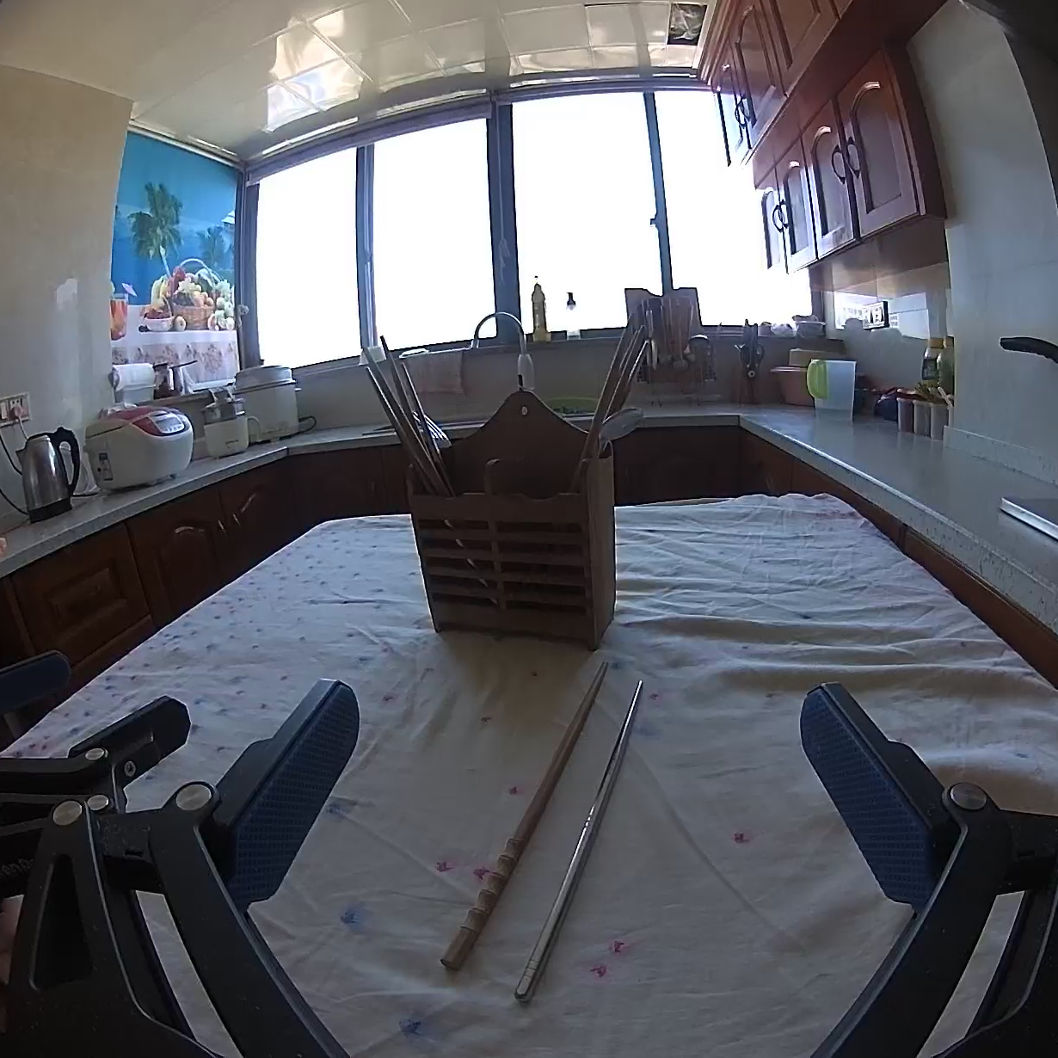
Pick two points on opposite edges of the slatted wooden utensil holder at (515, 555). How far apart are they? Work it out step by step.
True size ≈ 19.1 cm
Edges: (512, 394), (512, 633)
Size in the image = 633 - 394 = 239 px
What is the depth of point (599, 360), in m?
1.91
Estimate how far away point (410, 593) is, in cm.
49.7
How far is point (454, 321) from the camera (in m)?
2.12
